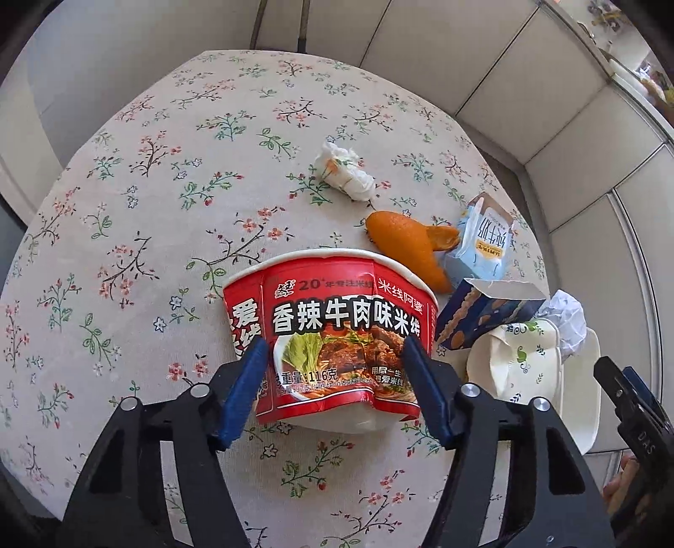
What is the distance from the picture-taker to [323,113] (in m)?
0.241

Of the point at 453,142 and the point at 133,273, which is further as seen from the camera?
the point at 453,142

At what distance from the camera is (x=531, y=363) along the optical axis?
0.506ft

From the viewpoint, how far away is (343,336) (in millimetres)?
108

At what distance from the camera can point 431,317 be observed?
139mm

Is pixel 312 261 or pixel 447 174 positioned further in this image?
pixel 447 174

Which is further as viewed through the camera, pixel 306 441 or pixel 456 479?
pixel 306 441

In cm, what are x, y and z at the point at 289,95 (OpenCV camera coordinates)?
(-5.4, -20.5, 24.0)

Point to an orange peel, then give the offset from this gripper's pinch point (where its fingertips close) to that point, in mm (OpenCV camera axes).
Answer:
(411, 247), offset (57, -56, 60)

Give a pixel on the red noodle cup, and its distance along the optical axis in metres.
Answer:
[333, 333], 0.108 metres

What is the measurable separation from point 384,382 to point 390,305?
0.036 meters

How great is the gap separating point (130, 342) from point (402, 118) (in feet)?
1.217

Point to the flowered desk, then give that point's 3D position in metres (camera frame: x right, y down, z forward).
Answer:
(169, 211), at (-0.127, -0.049, 0.163)

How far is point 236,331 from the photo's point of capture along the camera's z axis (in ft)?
0.410

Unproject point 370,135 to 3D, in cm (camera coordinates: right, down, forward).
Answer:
(3.6, -15.1, 25.0)

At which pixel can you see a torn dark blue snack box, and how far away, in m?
[485,314], 0.154 m

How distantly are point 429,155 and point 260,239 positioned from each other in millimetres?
225

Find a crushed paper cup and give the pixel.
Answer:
[516,365]

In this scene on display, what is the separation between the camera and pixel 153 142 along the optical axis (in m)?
0.177

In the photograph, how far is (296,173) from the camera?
0.682ft

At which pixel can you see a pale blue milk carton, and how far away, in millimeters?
(482, 247), 210 millimeters

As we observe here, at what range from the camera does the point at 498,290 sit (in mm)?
152

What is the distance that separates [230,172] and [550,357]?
30.8 cm
